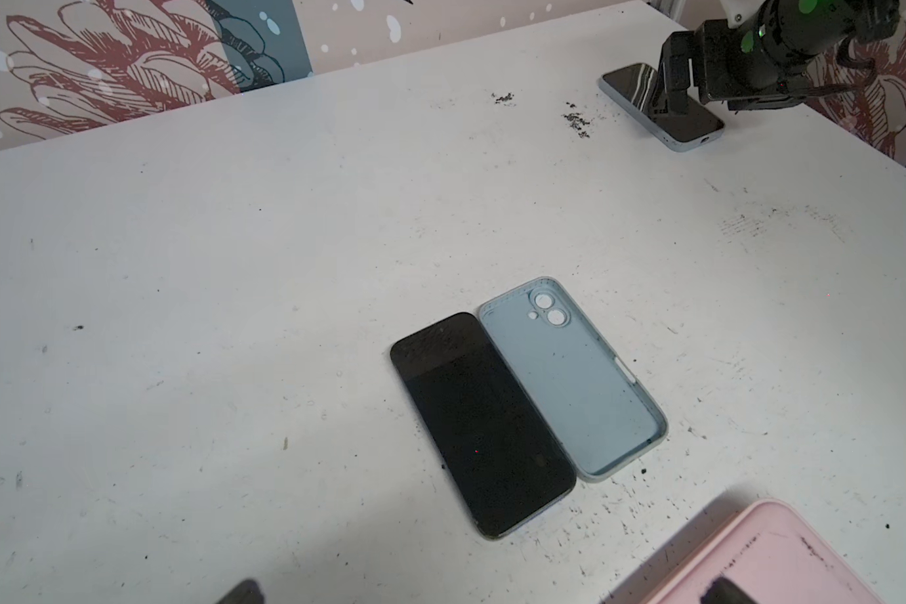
[request] Please determine whether the empty blue case at column 576, row 378 is within 20 inches of the gripper's fingertips in straight-line distance.
[reply] Yes
[request] With a reach of 5 inches from the fingertips, would the gripper be unable to touch the bare phone without moving the arm?
[reply] Yes
